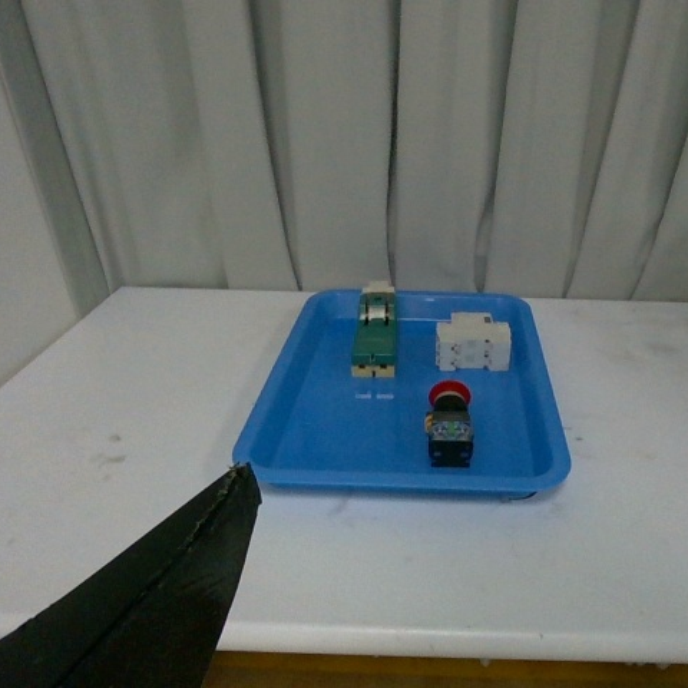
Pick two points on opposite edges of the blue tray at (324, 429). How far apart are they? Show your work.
Physical span: about 26.2 cm
Edge pixels: (265, 385), (553, 398)
Span in the image = sqrt((553 - 265)^2 + (398 - 385)^2) = 288 px
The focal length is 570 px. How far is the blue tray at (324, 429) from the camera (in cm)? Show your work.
Depth = focal length * physical span / span in the image = 570 * 26.2 / 288 = 51.9 cm
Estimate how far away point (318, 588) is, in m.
0.376
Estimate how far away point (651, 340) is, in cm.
67.3
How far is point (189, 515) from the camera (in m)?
0.083
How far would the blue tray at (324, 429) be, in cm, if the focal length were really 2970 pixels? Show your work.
Depth = focal length * physical span / span in the image = 2970 * 26.2 / 288 = 270.2 cm
